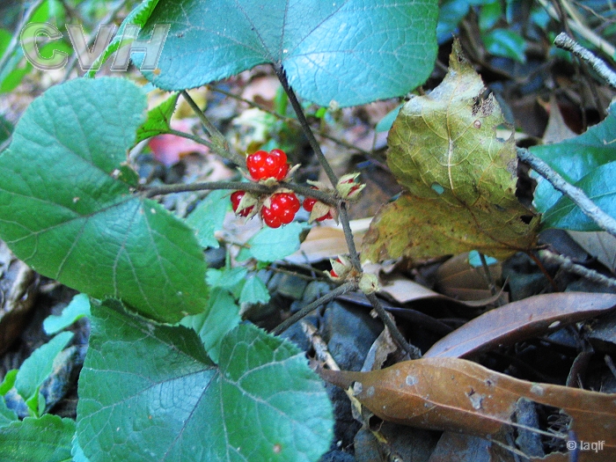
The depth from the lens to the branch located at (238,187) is 151 millimeters.
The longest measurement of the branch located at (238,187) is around 45 millimeters.
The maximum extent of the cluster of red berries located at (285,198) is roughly 28 millimeters.
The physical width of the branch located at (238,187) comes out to 2 millimeters.
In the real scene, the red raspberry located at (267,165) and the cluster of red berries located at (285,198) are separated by 9 millimeters, point to point.
